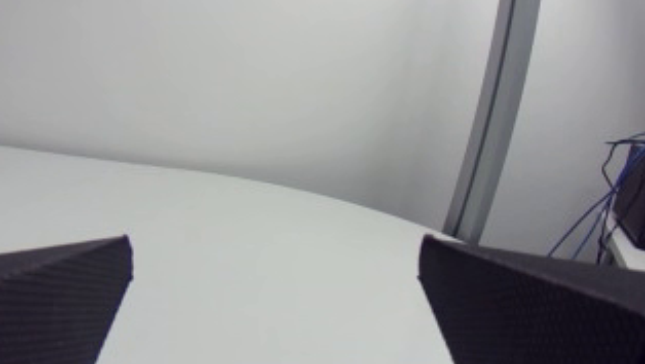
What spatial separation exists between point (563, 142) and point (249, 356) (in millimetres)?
1030

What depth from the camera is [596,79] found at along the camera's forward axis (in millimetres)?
1079

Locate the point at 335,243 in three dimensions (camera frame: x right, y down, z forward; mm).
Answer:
(18, 82, 621)

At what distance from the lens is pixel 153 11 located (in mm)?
694

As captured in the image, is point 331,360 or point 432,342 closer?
point 331,360

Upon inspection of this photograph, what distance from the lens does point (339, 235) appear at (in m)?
0.65

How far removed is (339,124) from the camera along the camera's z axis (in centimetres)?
87.5

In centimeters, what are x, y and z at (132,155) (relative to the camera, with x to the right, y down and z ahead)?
(-32.7, -4.2, 76.1)

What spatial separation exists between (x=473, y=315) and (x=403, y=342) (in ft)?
1.22

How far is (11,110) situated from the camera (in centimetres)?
66.0

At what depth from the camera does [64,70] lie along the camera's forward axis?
67.4 cm

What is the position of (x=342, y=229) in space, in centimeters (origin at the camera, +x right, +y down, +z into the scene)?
(2.9, 6.9, 67.6)

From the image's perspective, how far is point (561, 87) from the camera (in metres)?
1.04

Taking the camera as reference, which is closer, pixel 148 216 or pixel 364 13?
pixel 148 216

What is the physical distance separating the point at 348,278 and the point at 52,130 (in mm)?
549

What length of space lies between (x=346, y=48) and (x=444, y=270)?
2.550 feet

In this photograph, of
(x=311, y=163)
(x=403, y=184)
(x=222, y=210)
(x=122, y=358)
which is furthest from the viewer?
(x=403, y=184)

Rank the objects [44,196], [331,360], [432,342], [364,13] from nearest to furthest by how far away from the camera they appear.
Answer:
[331,360] < [432,342] < [44,196] < [364,13]

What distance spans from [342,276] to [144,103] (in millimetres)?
450

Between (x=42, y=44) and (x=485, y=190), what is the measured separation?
2.499 feet

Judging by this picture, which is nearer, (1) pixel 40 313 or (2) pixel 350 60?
(1) pixel 40 313

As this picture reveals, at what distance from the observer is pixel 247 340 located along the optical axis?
385 millimetres

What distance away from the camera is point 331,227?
2.214 feet
